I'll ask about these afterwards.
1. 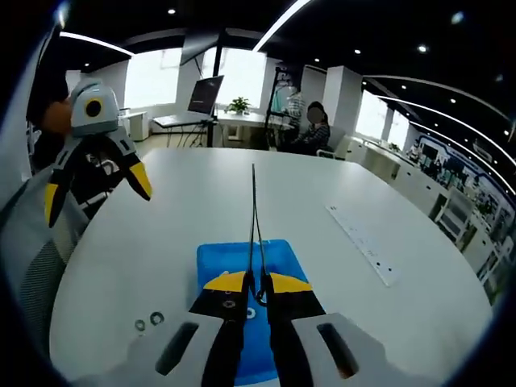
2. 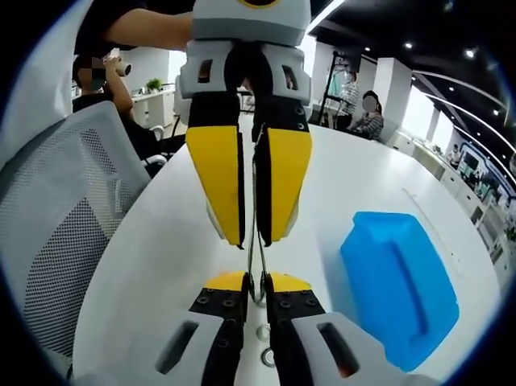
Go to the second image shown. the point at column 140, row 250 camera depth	14.1 cm
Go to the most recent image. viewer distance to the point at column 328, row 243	18.3 cm
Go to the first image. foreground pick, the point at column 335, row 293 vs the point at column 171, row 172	the point at column 335, row 293
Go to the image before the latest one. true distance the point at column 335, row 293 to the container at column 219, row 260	17.9 cm
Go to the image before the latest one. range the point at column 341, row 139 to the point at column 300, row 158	159.0 cm
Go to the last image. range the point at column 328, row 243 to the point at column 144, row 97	316.2 cm
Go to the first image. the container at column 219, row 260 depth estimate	20.9 cm
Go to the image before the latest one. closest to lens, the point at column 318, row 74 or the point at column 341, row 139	the point at column 341, row 139
